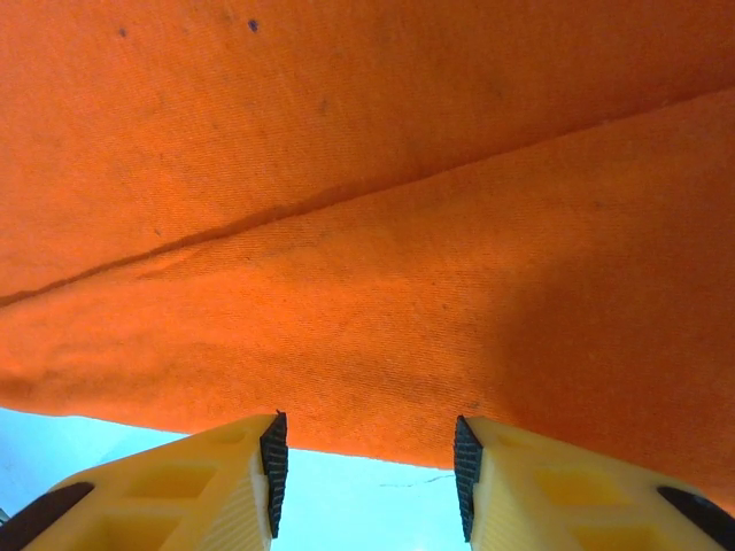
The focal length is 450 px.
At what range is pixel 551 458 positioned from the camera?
0.235ft

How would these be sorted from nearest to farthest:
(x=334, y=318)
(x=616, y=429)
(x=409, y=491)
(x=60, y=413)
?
(x=616, y=429) < (x=334, y=318) < (x=409, y=491) < (x=60, y=413)

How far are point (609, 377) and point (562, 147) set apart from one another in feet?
0.170

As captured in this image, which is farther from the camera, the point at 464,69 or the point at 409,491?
the point at 409,491

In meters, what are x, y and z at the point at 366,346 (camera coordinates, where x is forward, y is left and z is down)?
(0.122, 0.000, 0.019)

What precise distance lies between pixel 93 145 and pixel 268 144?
66 mm

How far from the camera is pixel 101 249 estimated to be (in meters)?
0.161

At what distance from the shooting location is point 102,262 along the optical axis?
0.538 ft

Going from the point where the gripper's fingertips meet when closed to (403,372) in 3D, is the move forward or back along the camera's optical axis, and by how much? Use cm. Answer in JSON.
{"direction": "forward", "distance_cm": 2.6}

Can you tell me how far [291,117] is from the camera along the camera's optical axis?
0.325ft

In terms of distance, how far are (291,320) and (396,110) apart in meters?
0.068

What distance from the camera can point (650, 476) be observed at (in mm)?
66

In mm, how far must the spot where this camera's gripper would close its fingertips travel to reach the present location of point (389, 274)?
37

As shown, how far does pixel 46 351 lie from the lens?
0.687ft

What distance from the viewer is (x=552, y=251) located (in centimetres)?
9.2

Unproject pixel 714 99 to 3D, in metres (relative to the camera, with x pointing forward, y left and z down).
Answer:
(0.068, -0.054, -0.027)

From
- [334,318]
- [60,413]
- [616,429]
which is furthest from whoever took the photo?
[60,413]

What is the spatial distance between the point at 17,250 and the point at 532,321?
204mm

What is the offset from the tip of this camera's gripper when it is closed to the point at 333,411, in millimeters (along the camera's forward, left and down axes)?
(42, 11, 7)

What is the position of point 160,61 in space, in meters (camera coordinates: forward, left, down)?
(0.106, 0.049, -0.051)

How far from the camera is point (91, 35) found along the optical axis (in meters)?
0.112

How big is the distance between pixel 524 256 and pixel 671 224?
0.026m

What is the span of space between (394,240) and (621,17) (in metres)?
0.056

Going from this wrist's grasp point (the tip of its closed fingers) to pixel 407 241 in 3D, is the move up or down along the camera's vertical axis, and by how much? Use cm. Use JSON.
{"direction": "up", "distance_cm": 4.1}

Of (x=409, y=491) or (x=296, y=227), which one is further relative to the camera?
(x=409, y=491)

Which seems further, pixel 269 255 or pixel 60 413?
pixel 60 413

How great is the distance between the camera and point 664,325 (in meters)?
0.088
